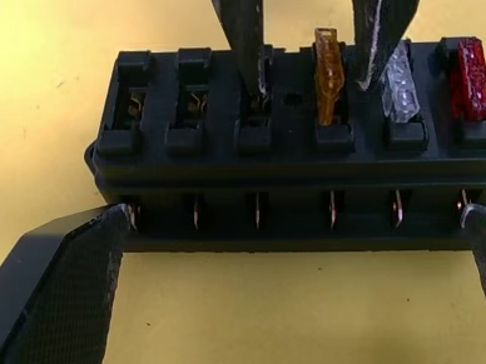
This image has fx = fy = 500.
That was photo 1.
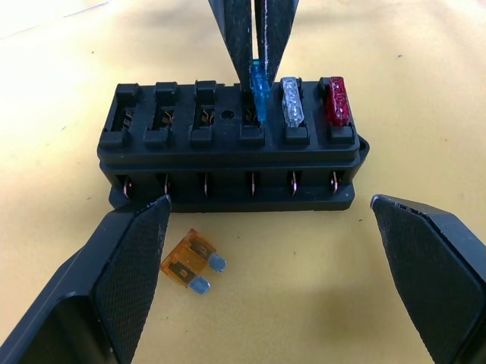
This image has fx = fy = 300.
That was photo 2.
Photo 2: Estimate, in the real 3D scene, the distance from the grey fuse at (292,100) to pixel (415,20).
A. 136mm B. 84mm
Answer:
A.
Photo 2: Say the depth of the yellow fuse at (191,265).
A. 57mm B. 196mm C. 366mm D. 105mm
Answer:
D.
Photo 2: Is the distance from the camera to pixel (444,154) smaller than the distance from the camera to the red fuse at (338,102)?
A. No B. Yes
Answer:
A.
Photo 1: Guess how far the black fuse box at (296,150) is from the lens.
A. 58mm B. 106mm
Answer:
B.
